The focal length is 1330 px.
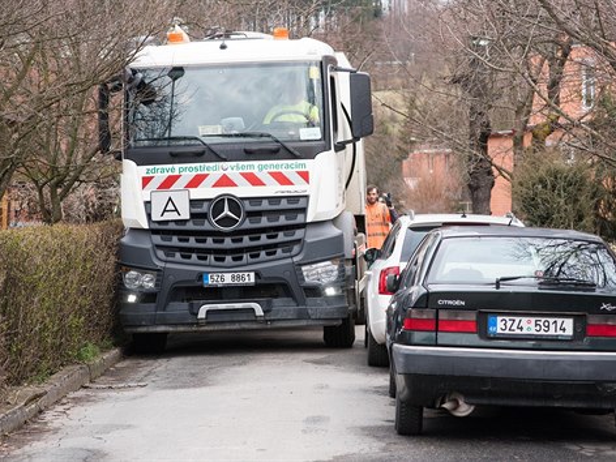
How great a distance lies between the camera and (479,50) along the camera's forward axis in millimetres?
16504

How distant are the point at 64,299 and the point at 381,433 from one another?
4385 millimetres

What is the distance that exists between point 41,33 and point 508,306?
6.30m

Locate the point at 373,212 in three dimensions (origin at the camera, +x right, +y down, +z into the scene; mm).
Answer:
(1128, -324, 22839)

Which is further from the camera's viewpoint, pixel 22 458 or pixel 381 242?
pixel 381 242

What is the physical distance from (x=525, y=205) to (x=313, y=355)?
12.6 metres

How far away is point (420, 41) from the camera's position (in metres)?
25.7

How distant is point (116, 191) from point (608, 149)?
51.6 feet

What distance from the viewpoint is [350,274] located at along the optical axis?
15.8 metres

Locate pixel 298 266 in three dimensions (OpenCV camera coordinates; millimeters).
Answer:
(-111, 408, 15148)

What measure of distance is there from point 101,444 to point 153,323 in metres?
5.66

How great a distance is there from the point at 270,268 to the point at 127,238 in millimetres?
1746

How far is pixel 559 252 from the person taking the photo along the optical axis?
9.65m

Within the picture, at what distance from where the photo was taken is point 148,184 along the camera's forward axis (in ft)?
50.1

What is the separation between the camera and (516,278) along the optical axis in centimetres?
919

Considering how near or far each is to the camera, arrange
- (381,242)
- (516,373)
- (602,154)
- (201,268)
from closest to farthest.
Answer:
(516,373) → (602,154) → (201,268) → (381,242)

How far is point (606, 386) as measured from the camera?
8.76 meters

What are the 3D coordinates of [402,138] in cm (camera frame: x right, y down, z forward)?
(395, -384, 5572)

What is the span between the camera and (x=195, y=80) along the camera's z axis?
1565 centimetres

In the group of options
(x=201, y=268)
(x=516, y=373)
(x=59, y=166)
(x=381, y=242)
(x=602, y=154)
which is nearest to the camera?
(x=516, y=373)

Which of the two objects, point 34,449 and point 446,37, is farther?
point 446,37

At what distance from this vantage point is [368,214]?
22.7 metres

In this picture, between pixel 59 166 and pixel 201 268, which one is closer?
pixel 201 268
